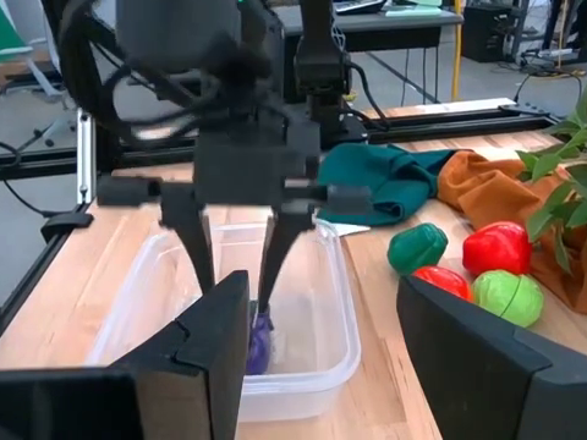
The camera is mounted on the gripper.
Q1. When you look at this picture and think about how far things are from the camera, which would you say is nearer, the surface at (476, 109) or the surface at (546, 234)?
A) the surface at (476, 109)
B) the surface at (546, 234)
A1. B

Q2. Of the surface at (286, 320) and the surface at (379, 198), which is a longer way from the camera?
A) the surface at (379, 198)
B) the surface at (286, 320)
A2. A

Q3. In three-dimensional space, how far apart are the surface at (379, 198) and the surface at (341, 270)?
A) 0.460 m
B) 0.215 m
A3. B

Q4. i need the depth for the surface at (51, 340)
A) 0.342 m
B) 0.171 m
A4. A

